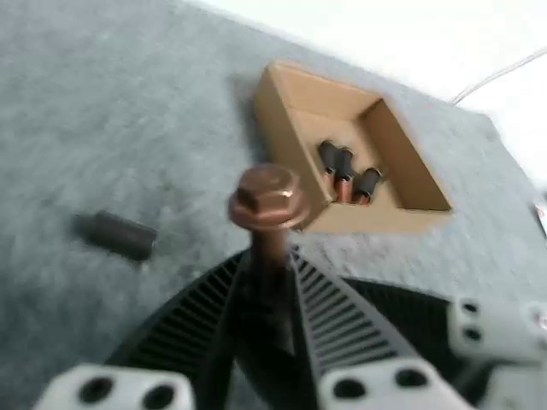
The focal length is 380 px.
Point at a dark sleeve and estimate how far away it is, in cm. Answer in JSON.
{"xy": [115, 234], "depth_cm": 20.5}
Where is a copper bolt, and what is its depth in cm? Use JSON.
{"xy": [267, 197], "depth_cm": 10.3}
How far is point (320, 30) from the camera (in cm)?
49.1
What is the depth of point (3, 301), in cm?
17.4
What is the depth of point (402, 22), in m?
0.511
